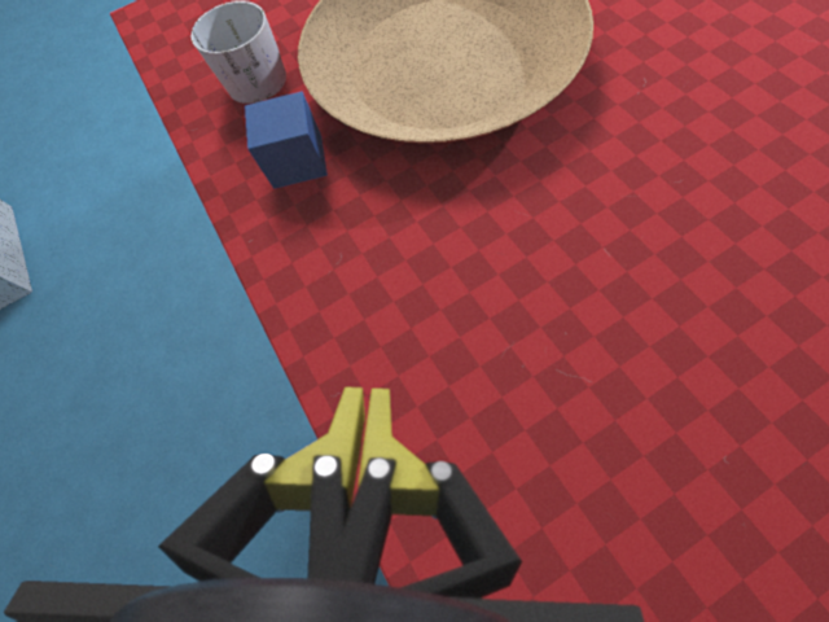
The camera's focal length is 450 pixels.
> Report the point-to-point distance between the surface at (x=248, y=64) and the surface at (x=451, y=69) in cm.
18.6
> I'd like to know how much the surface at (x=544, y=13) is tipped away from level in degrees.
31
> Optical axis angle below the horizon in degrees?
65
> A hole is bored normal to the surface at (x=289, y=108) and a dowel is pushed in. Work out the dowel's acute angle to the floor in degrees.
90
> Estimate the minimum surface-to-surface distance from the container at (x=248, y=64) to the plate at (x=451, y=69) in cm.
2.4
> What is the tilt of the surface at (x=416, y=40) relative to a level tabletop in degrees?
0
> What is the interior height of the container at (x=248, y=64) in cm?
5.3
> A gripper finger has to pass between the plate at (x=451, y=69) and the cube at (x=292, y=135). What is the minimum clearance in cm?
0.8
